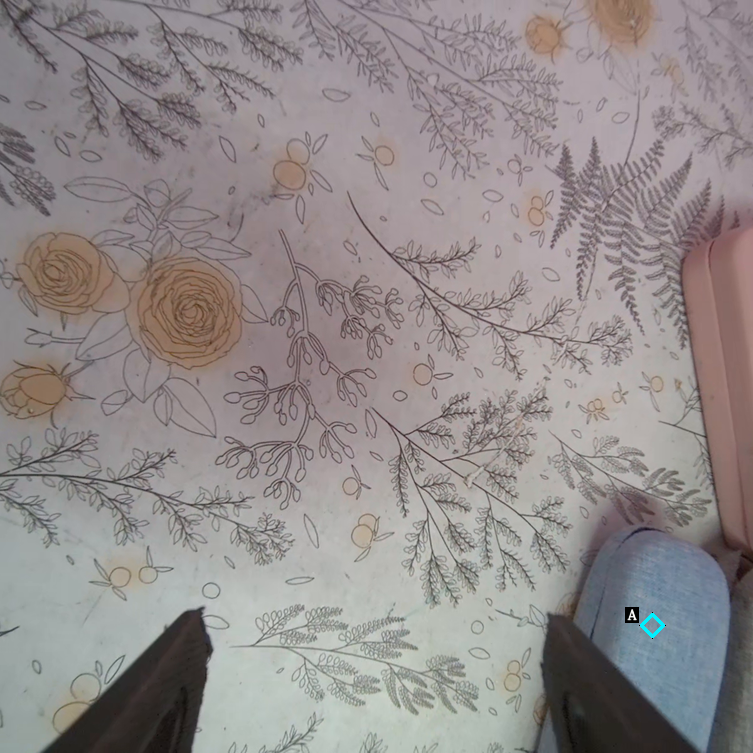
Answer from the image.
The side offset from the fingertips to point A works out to 4.5 in right.
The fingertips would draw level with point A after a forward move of 2.2 in.
